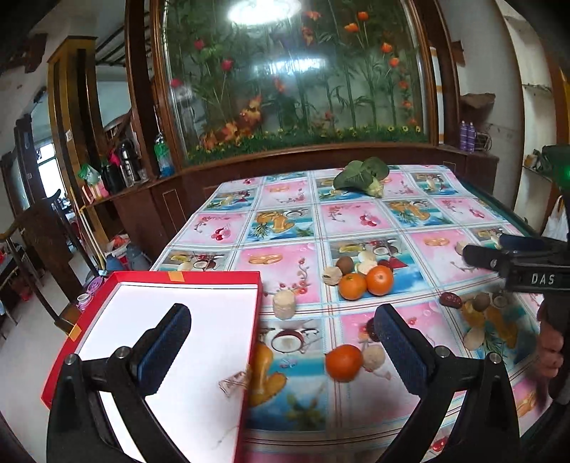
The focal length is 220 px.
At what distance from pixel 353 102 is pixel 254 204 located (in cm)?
113.6

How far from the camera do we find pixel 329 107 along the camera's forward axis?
3.882ft

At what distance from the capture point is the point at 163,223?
4.544 ft

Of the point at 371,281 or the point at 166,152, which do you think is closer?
the point at 371,281

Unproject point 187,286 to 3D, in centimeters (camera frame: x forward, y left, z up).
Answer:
(28.6, 13.5, -6.5)

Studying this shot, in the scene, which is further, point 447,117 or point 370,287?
point 447,117

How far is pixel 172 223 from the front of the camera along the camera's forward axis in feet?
4.69

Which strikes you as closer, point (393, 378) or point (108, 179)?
point (393, 378)

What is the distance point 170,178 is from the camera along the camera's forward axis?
1.30m

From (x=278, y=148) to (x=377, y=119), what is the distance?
2.297 feet

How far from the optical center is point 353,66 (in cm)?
101.0

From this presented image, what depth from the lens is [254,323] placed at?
203 mm

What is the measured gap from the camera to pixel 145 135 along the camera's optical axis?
119.1 cm

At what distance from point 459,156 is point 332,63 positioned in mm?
1027

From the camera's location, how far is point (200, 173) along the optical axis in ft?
4.37

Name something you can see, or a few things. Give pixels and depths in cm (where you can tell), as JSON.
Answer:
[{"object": "brown round fruit", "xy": [344, 264], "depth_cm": 27.5}, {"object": "red box", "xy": [249, 341]}, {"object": "patterned cloth", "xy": [356, 221], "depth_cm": 39.6}, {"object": "leafy green vegetable", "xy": [361, 175], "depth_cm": 47.7}]

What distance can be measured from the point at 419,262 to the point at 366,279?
106 millimetres

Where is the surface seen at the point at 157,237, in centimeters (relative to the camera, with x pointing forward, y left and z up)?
(143.8, 92.1, 2.7)
